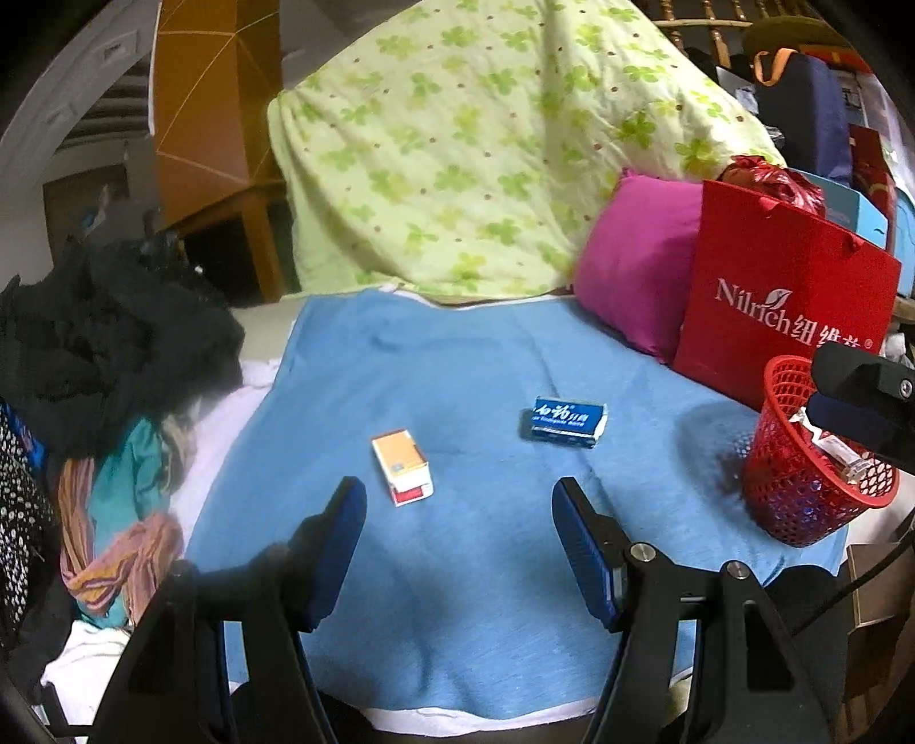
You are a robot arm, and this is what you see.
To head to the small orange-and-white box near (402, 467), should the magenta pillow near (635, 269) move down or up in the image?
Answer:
Down
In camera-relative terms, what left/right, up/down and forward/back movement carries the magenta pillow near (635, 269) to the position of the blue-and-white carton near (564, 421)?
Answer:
19.8 cm left, 25.8 cm down and 14.8 cm back
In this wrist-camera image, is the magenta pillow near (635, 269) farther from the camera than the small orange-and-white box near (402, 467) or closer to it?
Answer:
Farther
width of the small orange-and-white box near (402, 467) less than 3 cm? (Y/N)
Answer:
N
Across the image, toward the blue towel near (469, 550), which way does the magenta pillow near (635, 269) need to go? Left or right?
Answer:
Left
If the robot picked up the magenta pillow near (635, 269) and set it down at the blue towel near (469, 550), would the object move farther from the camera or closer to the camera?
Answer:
Closer
